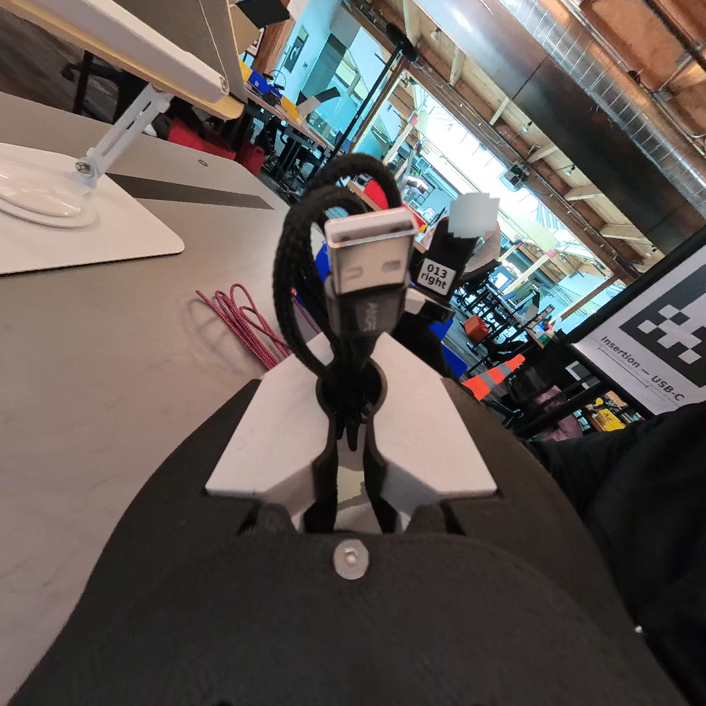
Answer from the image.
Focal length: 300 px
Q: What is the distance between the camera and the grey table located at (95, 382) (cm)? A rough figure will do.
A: 20 cm
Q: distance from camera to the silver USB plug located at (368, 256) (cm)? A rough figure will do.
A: 6 cm
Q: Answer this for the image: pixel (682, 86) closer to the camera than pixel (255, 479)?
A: no
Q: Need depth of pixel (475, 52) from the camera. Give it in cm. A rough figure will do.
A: 333 cm
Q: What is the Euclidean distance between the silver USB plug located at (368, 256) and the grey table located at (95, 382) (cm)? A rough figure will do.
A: 23 cm
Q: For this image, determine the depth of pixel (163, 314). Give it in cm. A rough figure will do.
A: 28 cm
